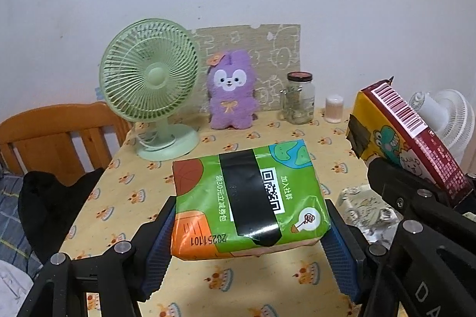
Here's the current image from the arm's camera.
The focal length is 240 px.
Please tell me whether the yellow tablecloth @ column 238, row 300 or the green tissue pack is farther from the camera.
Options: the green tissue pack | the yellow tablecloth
the yellow tablecloth
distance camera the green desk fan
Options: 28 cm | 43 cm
43 cm
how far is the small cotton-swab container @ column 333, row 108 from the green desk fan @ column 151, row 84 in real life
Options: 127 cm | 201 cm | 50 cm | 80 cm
50 cm
